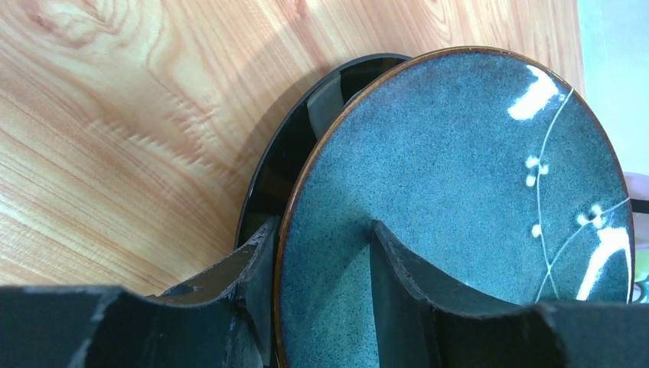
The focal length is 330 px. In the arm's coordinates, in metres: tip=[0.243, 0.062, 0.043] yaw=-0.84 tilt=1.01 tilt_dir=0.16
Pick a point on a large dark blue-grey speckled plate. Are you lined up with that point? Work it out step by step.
Large dark blue-grey speckled plate: pixel (465, 155)
Spot straight below the gripper: (327, 226)
Gap right in the picture ≈ 0.063 m
Gap up in the picture ≈ 0.034 m
Picture right, in the arm's axes = (cos(yaw), sin(yaw)) = (cos(-0.84), sin(-0.84)) = (0.667, -0.745)
Picture up, in the arm's axes = (-sin(yaw), cos(yaw)) = (0.745, 0.667)
Move = gap right * picture right + gap up * picture up = 0.063 * (0.667, -0.745) + 0.034 * (0.745, 0.667) = (0.067, -0.024) m
New position = tip + move = (0.243, 0.062) + (0.067, -0.024) = (0.310, 0.038) m
Length of the move = sqrt(0.067^2 + (-0.024)^2) = 0.071 m
Lined up (within 0.02 m)? 0.071 >= 0.02, so no
